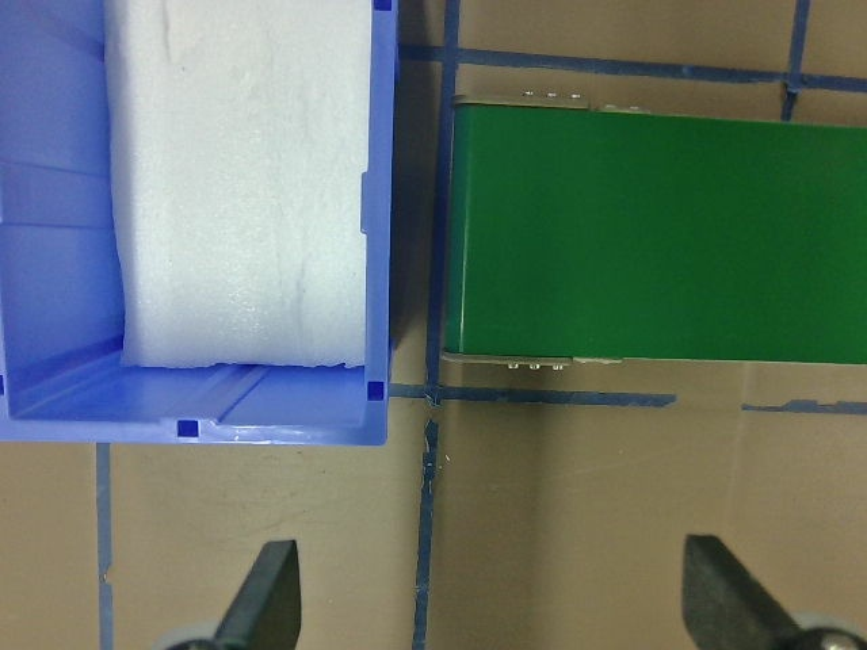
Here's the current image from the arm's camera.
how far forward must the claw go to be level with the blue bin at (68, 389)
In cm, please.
about 20.3 centimeters

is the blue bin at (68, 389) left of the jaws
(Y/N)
Y

